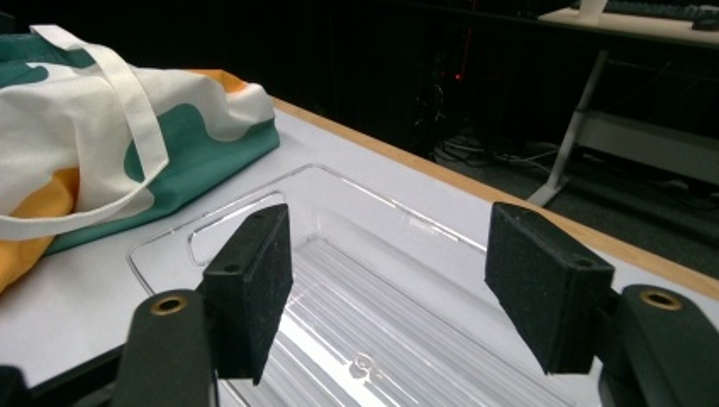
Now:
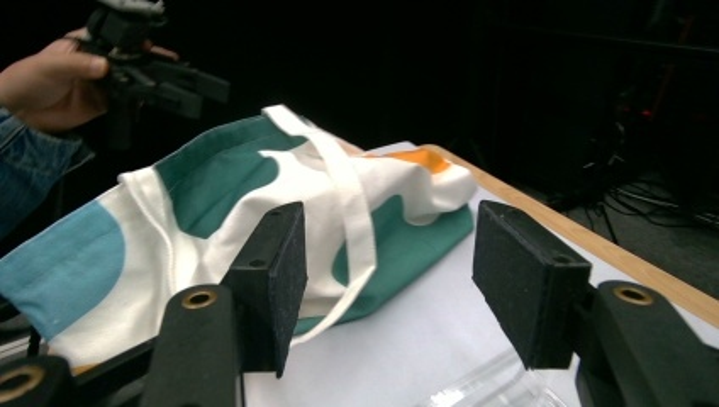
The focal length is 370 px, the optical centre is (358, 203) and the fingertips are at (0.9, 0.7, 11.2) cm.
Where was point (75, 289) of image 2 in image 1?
out of view
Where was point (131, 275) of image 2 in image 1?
out of view
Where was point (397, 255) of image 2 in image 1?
[201, 162]
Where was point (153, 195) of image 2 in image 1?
out of view
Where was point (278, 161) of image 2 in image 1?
[48, 69]
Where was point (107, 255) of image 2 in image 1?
out of view
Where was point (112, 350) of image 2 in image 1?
out of view
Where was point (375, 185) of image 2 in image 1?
[160, 90]
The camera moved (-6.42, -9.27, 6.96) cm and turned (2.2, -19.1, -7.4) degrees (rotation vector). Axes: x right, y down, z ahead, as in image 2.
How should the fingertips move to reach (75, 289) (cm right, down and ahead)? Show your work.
Same point in image 1: out of view, so can't triangulate
Depth ≈ 24.2 cm
Right of the camera ≈ -18.8 cm
Down from the camera ≈ 5.7 cm
From the fingertips = (right, down, depth) - fingertips = (-18.8, 5.7, 24.2) - (0.9, 0.7, 11.2) = (-19.7, 5.0, 13.0) cm
Would closing now pinch that exact spot? no
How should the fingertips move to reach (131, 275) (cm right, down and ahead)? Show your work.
Same point in image 1: out of view, so can't triangulate
Depth ≈ 25.7 cm
Right of the camera ≈ -16.0 cm
Down from the camera ≈ 5.1 cm
From the fingertips = (right, down, depth) - fingertips = (-16.0, 5.1, 25.7) - (0.9, 0.7, 11.2) = (-16.9, 4.4, 14.5) cm
Would closing now pinch that exact spot? no
